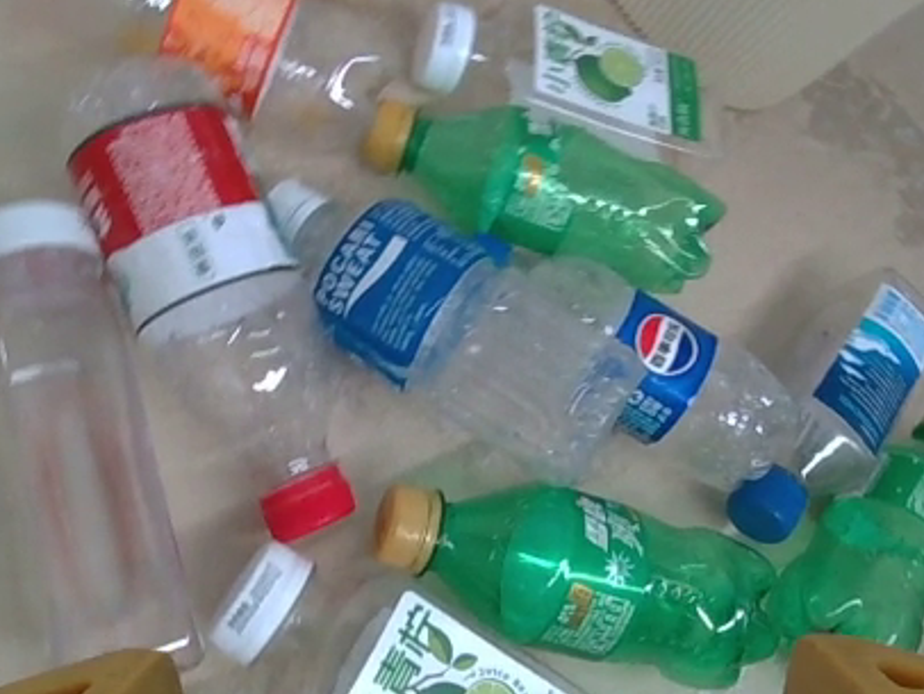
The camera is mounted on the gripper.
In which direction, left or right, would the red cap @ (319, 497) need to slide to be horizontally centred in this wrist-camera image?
right
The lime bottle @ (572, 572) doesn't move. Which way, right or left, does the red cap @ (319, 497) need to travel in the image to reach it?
right
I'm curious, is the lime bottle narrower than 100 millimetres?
yes
